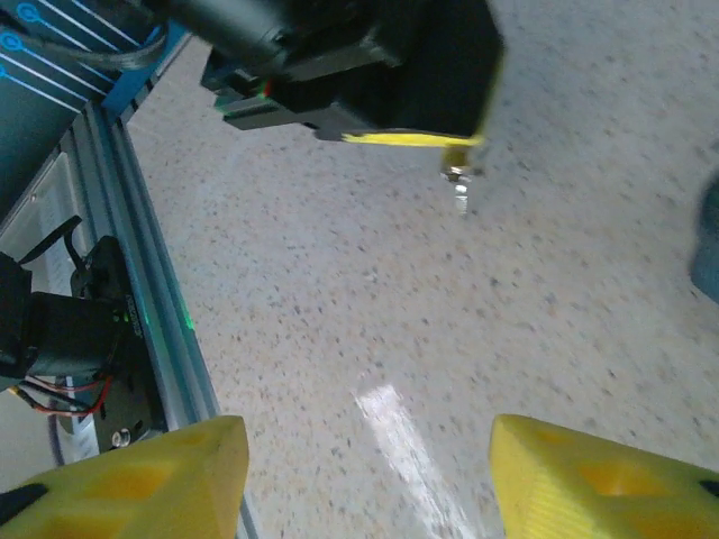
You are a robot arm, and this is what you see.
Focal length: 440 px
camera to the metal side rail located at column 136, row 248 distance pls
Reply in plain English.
The camera is separated from the metal side rail located at column 136, row 248 by 39.2 cm.
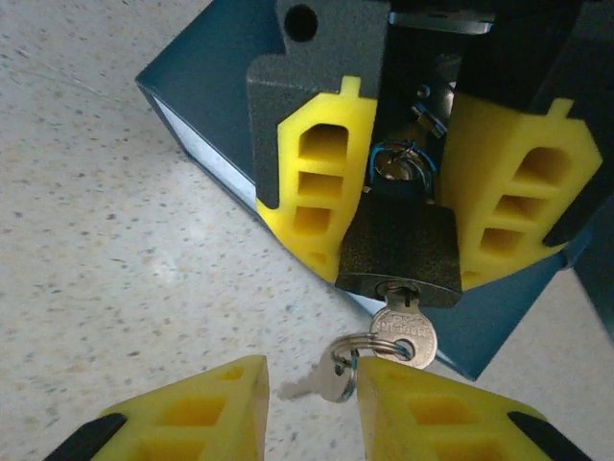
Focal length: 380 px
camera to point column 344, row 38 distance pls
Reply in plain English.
The camera is separated from point column 344, row 38 by 6.5 cm.
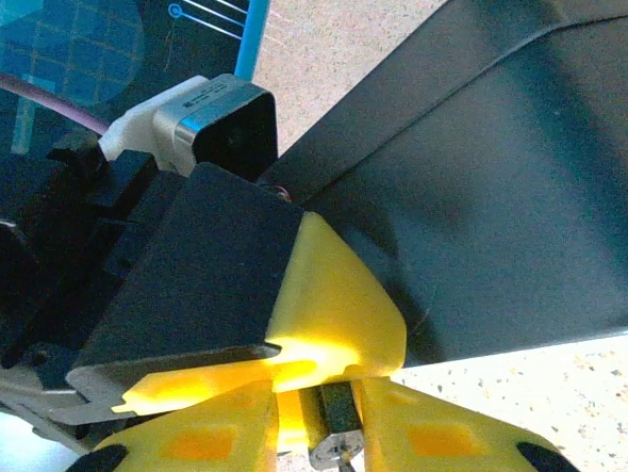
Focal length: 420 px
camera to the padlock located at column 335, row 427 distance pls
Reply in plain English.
The camera is separated from the padlock located at column 335, row 427 by 8.6 cm.
